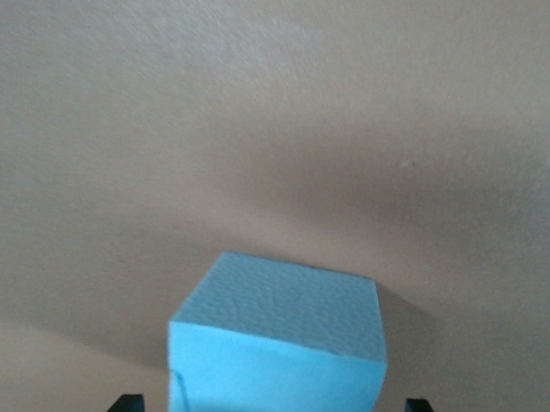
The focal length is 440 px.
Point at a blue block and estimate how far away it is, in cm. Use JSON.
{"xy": [278, 344], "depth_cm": 11.9}
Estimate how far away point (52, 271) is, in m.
0.17
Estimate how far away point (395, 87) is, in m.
0.14
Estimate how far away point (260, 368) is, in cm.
12.1
